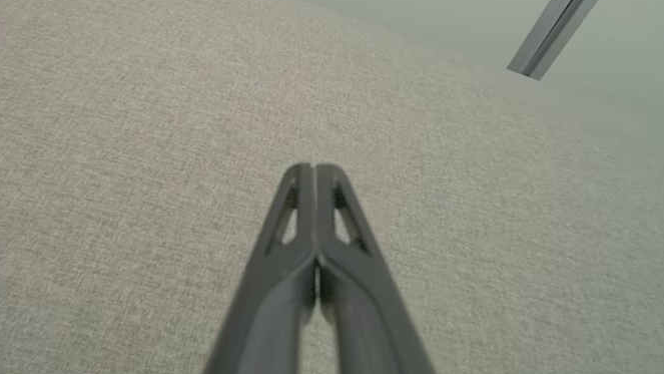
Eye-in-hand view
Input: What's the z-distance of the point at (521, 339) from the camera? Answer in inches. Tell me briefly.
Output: About 9.1 inches from the camera.
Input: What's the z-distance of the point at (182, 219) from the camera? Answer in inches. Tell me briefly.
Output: About 8.6 inches from the camera.
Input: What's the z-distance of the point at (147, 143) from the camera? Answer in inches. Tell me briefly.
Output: About 9.6 inches from the camera.
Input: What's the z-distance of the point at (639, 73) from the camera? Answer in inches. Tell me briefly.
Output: About 30.8 inches from the camera.
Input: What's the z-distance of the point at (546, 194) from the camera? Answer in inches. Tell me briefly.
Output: About 12.4 inches from the camera.
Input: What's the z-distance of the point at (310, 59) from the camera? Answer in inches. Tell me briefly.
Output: About 13.9 inches from the camera.
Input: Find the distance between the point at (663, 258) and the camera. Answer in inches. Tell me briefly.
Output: Looks like 12.1 inches.
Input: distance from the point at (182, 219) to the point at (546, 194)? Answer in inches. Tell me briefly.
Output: It comes to 8.9 inches.
